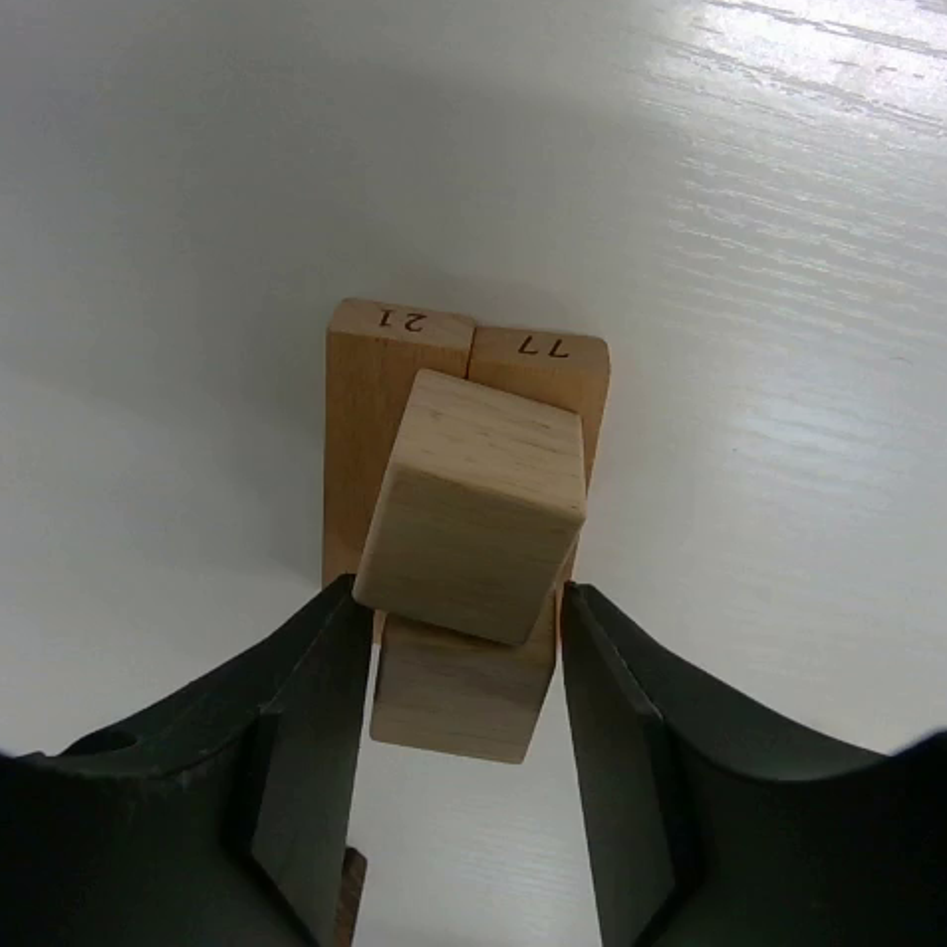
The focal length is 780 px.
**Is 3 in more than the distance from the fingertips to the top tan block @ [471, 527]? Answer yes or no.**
Yes.

